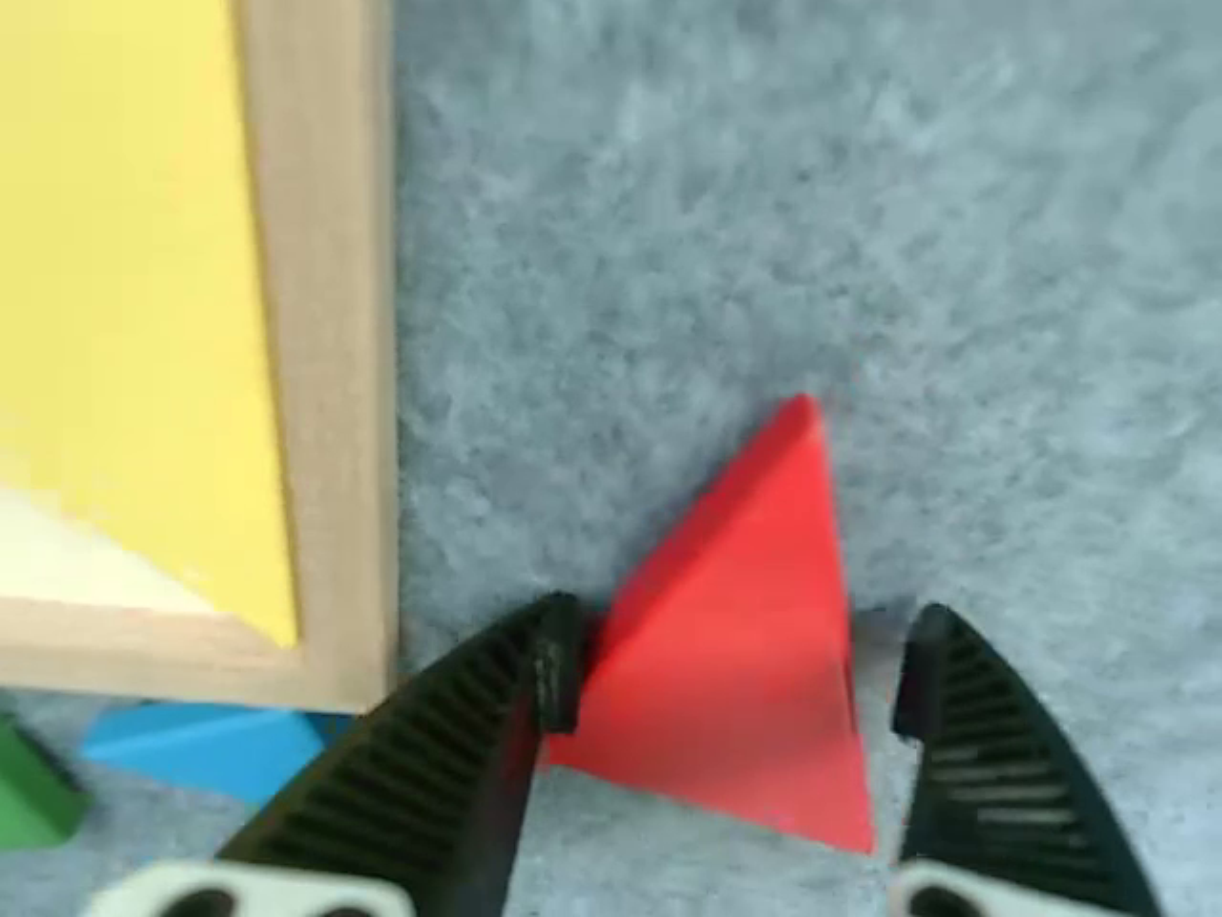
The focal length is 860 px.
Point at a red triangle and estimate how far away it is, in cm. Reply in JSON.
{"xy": [718, 688], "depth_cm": 11.5}
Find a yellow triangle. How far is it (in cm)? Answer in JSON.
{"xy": [138, 392], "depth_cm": 8.6}
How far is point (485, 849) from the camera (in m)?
0.087
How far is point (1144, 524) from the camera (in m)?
0.111
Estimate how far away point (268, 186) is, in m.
0.073
